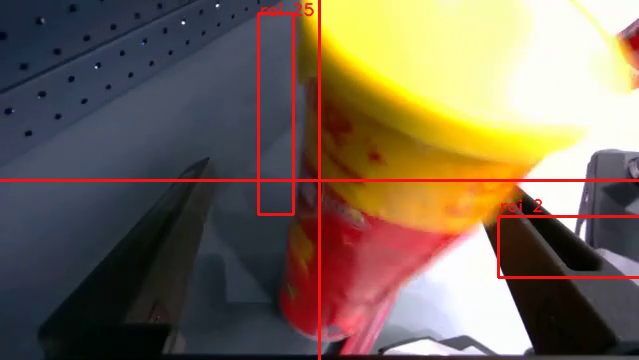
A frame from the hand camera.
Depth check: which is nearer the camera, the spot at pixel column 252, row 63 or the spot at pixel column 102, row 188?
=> the spot at pixel column 102, row 188
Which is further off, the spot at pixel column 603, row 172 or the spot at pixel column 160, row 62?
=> the spot at pixel column 603, row 172
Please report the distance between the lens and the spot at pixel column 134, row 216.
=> approximately 251 mm
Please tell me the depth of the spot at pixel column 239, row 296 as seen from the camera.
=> approximately 226 mm
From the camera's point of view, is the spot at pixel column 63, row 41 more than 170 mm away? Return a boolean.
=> true
